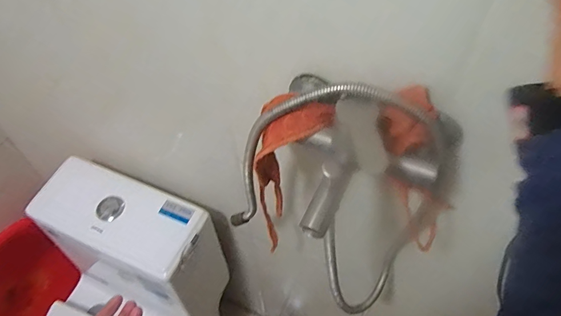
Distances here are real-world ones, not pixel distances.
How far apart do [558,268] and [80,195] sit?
0.89 m

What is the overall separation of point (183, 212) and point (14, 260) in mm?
729

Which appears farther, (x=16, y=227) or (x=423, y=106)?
(x=16, y=227)

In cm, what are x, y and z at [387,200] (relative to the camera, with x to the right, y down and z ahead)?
(17.2, 6.8, 63.0)

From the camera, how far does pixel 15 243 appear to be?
1170 mm

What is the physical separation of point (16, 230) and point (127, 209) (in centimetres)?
53.7

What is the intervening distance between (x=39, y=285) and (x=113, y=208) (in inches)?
25.56

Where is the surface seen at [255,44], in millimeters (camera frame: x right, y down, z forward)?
(-33, -146, 505)

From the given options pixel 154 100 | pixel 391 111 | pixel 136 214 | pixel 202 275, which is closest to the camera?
pixel 391 111

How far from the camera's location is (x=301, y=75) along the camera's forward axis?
1.581 feet

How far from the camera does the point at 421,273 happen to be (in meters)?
1.29

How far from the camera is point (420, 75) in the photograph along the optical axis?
42.6 centimetres

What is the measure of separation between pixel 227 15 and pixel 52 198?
0.65m

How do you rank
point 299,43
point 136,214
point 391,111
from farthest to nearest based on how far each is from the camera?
point 136,214 > point 299,43 > point 391,111

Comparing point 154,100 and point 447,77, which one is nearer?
point 447,77

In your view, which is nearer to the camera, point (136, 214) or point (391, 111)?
point (391, 111)

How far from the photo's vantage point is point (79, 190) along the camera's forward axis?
0.88 m

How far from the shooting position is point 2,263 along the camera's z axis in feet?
3.82

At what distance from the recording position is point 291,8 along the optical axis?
1.477 ft

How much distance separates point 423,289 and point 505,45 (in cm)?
109.0

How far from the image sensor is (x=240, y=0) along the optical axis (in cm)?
47.1

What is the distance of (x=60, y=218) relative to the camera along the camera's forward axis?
888mm

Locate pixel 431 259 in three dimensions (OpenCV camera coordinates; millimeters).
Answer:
(493, 332, 1282)
